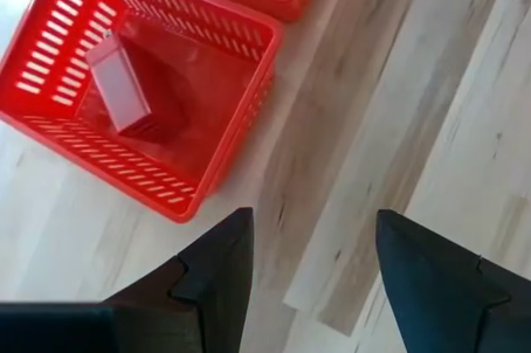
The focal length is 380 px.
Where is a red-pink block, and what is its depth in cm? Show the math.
Position in the image: (121, 82)
Edge pixels: (113, 34), (159, 142)
Size in the image = sqrt((159 - 113)^2 + (142 - 34)^2) = 117 px
Actual size: about 7.0 cm
Depth = focal length * actual size / size in the image = 380 * 7.0 / 117 = 22.7 cm
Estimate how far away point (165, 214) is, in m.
0.191
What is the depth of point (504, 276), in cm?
6.7
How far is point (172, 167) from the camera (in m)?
0.252
